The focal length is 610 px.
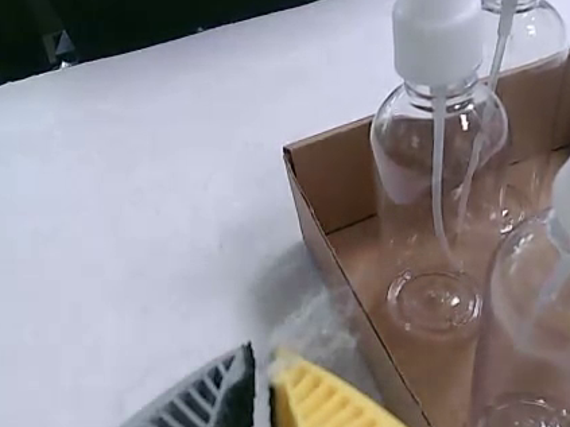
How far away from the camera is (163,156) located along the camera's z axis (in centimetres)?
32.2

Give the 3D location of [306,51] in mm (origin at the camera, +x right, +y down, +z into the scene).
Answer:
(13, -96, 365)

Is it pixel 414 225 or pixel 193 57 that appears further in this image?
pixel 193 57

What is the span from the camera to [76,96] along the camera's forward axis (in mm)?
380

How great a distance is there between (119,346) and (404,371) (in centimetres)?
11.3

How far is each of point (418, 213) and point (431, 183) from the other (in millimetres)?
14

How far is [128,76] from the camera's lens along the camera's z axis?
38.5 centimetres

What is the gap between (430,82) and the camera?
0.524 ft

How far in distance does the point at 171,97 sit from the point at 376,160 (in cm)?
20.1

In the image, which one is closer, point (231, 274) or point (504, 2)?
point (504, 2)

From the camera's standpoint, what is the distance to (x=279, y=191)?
0.287 m

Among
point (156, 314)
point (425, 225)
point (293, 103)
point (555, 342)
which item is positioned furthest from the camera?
point (293, 103)

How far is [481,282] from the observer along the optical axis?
223 millimetres

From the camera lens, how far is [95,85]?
15.16 inches

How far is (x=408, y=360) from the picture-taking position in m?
0.215

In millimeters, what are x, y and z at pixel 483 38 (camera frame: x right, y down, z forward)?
(50, -44, 156)

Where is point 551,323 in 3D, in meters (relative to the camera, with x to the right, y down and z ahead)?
(0.056, 0.023, 0.125)

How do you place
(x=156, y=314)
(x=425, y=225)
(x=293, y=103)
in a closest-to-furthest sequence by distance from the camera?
(x=425, y=225)
(x=156, y=314)
(x=293, y=103)

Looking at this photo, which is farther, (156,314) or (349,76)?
(349,76)

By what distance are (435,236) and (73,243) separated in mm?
175

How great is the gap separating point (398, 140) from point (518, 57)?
63 millimetres

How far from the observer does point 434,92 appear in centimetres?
16.3

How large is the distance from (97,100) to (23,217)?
0.313 ft
